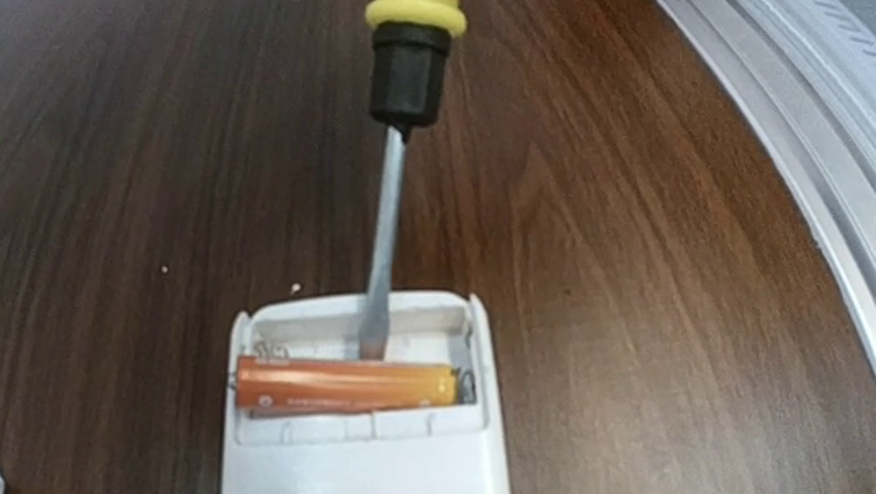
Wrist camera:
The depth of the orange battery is 10.3 cm.
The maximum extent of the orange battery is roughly 4.2 cm.
